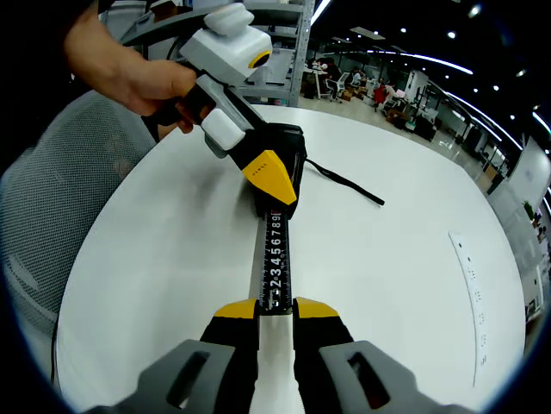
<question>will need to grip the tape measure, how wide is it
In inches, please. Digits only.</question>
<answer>0.8</answer>
